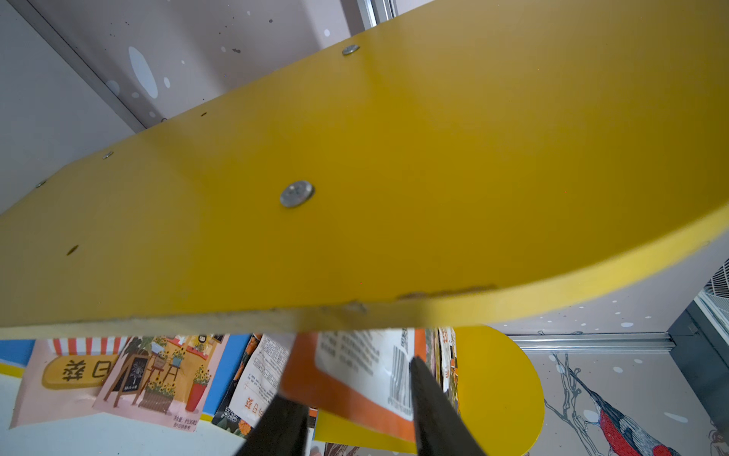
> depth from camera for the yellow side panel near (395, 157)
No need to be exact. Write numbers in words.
seven centimetres
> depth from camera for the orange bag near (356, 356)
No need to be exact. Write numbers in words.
nine centimetres
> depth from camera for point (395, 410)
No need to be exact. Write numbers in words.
twelve centimetres
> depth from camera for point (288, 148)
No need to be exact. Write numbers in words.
eleven centimetres
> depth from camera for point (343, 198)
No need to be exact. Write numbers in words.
seven centimetres
